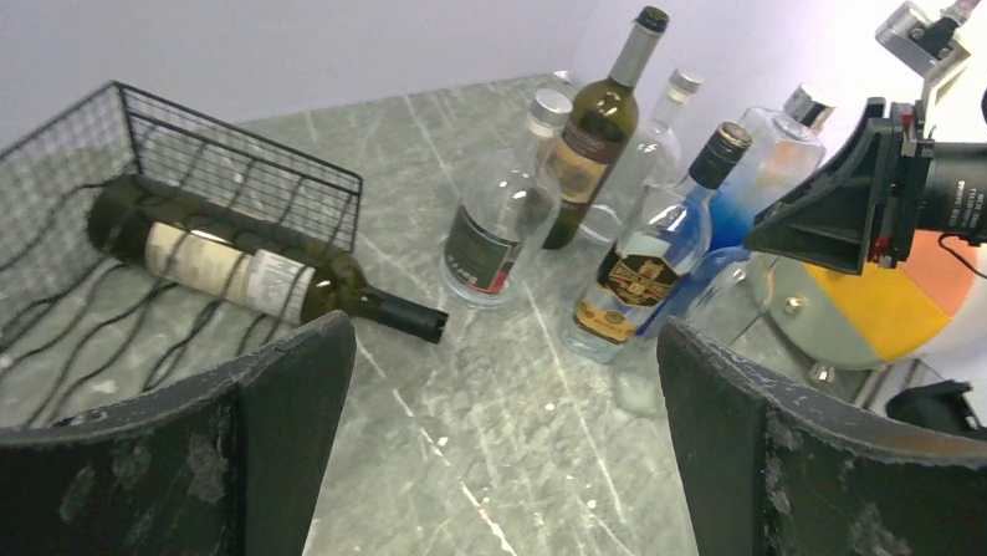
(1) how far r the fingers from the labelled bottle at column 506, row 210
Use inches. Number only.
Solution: 13.4
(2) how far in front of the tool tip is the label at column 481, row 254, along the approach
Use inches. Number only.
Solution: 9.6
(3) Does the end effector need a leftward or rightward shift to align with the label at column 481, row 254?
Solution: left
